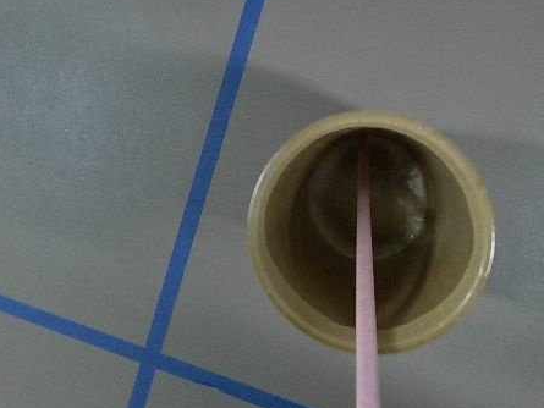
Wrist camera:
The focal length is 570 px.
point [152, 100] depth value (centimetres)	32.5
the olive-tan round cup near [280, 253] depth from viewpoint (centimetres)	21.0
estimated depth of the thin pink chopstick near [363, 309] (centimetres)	19.6
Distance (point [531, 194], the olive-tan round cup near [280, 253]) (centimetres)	16.5
